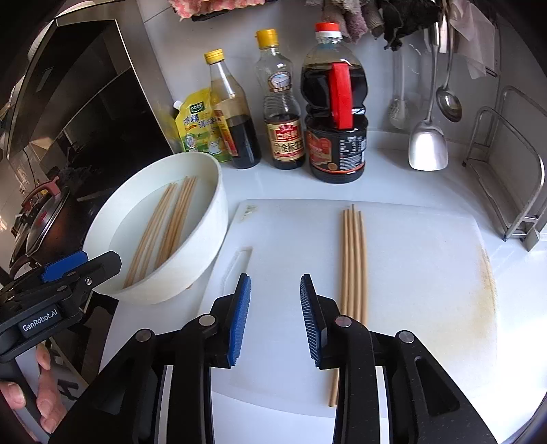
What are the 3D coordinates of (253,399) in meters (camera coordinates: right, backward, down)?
(-0.021, -0.160, 0.165)

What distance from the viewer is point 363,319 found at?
185 millimetres

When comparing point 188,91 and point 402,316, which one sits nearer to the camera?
point 402,316

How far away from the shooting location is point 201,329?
0.070 metres

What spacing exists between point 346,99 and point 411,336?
266 millimetres

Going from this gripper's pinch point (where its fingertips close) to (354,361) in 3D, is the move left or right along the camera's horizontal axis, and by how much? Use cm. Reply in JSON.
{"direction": "right", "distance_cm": 2.4}

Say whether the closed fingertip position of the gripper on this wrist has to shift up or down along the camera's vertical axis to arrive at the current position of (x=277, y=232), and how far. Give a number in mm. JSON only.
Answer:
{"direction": "up", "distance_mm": 37}

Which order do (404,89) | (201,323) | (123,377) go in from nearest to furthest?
(123,377) < (201,323) < (404,89)

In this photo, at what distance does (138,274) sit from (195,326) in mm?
265

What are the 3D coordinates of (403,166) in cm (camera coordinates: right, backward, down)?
(25.1, -33.8, -13.0)

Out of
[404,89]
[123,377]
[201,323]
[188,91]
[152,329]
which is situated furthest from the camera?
[188,91]

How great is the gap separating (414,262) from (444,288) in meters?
0.053

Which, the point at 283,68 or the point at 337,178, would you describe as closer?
the point at 283,68

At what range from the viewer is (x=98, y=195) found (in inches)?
21.83

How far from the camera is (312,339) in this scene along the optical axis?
7.7cm

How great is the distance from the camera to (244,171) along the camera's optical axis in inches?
16.07

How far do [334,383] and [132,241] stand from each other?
0.370 m

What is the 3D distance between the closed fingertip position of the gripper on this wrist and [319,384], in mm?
119

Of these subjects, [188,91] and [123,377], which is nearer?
[123,377]

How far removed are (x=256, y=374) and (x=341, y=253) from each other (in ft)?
0.546

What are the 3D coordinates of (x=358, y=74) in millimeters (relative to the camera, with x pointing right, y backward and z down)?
(110, -201, -209)

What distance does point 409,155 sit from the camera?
0.308 m

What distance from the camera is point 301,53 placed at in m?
0.272

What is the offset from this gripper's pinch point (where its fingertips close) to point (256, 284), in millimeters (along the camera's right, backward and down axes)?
(-22, -111, 23)

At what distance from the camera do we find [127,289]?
184 mm

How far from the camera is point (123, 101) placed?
0.948ft

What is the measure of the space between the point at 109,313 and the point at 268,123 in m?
0.426
